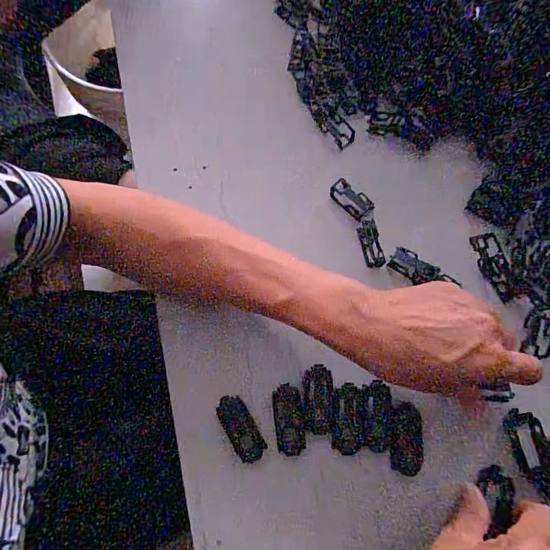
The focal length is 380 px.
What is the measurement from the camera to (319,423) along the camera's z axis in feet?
0.96

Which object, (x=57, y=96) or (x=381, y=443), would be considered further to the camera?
(x=57, y=96)

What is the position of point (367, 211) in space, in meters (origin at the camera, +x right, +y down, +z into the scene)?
(0.083, -0.057, 0.339)

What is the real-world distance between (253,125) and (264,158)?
0.07 m

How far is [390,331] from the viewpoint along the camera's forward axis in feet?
0.78

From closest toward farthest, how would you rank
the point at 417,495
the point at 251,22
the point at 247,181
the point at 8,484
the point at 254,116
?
the point at 8,484, the point at 417,495, the point at 251,22, the point at 254,116, the point at 247,181

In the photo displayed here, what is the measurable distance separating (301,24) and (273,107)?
24.0 centimetres

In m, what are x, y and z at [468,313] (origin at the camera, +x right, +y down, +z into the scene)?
(0.123, 0.024, 0.241)

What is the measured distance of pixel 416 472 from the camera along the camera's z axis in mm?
283

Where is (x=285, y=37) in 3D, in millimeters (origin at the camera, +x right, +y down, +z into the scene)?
(14, -329, 529)

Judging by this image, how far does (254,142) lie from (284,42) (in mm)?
201

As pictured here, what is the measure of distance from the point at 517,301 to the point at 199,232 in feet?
0.89

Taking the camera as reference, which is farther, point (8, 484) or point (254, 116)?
point (254, 116)

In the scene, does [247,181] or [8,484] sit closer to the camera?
[8,484]

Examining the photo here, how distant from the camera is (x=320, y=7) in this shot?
1.357ft

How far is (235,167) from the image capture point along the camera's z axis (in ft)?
2.49

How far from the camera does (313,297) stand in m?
0.25

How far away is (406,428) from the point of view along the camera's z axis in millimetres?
290

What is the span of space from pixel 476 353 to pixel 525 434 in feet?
0.40

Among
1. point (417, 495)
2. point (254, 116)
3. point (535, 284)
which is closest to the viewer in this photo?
point (417, 495)

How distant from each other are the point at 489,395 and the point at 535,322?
7.7 centimetres

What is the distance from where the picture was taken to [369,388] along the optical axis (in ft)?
0.96

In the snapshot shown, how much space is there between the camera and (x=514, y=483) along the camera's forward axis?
28.1 centimetres
